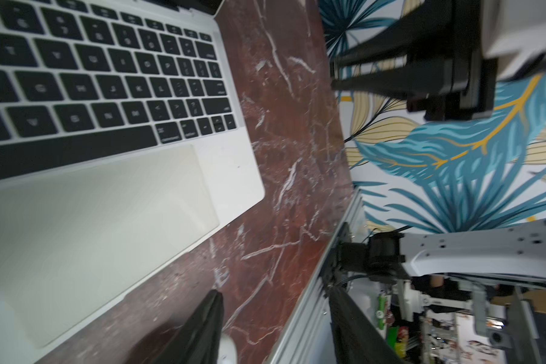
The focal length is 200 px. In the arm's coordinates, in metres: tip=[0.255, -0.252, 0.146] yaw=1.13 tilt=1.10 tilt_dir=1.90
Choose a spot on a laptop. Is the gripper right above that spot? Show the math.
Laptop: pixel (121, 168)
Where the gripper would land: (151, 266)
Gap right in the picture ≈ -0.030 m
Gap up in the picture ≈ 0.070 m
Picture right, in the arm's axes = (cos(yaw), sin(yaw)) = (cos(1.13), sin(1.13)) = (0.427, 0.904)
Picture up, in the arm's axes = (-sin(yaw), cos(yaw)) = (-0.904, 0.427)
Move = gap right * picture right + gap up * picture up = -0.030 * (0.427, 0.904) + 0.070 * (-0.904, 0.427) = (-0.076, 0.003) m
Target = tip + move = (0.255, -0.252) + (-0.076, 0.003) = (0.179, -0.249) m
Length of the move = sqrt((-0.076)^2 + 0.003^2) = 0.076 m
Lined up (within 0.02 m)? 0.076 >= 0.02, so no
